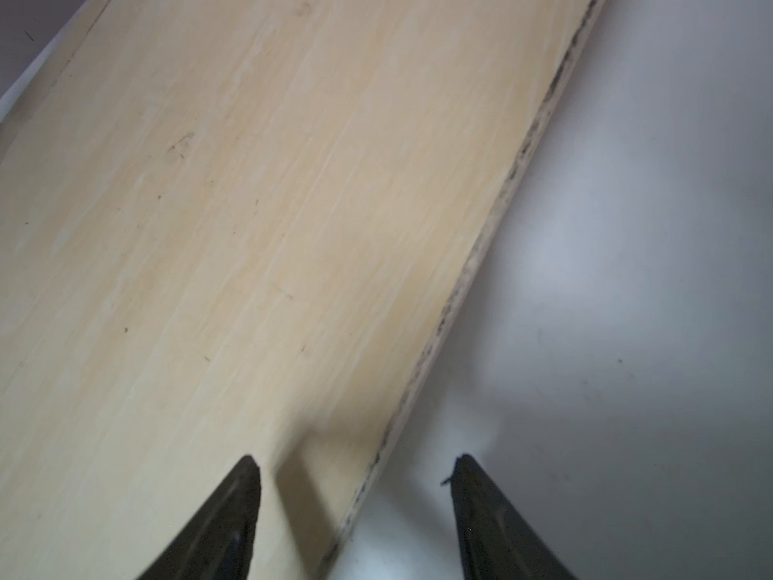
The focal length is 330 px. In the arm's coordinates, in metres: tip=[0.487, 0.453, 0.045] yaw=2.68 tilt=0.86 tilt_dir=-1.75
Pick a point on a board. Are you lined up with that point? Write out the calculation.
Board: at (182, 281)
Where the gripper would land if it went straight down: (358, 472)
Offset right in the image: about -0.073 m
Offset up in the image: about 0.062 m
Image right, in the arm's axes = (cos(yaw), sin(yaw)) = (cos(2.68), sin(2.68)) = (-0.895, 0.445)
Image up, in the arm's axes = (-sin(yaw), cos(yaw)) = (-0.445, -0.895)
Move = offset right * image right + offset up * image up = -0.073 * (-0.895, 0.445) + 0.062 * (-0.445, -0.895) = (0.038, -0.088) m
New position = tip + move = (0.487, 0.453) + (0.038, -0.088) = (0.525, 0.365) m
Length of the move = sqrt(0.038^2 + (-0.088)^2) = 0.096 m
Lined up (within 0.02 m)? 0.096 >= 0.02, so no
